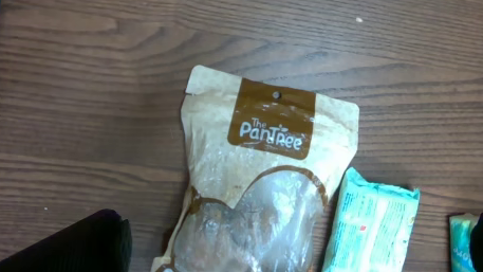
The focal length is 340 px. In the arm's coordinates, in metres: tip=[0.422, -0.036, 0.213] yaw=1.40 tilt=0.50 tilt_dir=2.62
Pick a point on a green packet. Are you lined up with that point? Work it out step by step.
Green packet: at (376, 211)
Where the gripper would land: (245, 153)
Gap right in the image ≈ 0.116 m
Gap up in the image ≈ -0.053 m
Image right, in the arm's axes = (cos(yaw), sin(yaw)) = (cos(1.40), sin(1.40)) = (0.170, 0.985)
Image up, in the arm's axes = (-sin(yaw), cos(yaw)) = (-0.985, 0.170)
Move = gap right · image right + gap up · image up = 0.116 · (0.170, 0.985) + (-0.053) · (-0.985, 0.170) = (0.072, 0.105) m
Target = tip + move = (0.422, -0.036) + (0.072, 0.105) = (0.494, 0.069) m
Distance to move = √(0.072² + 0.105²) = 0.127 m
Lined up (within 0.02 m)? 0.127 ≥ 0.02, so no
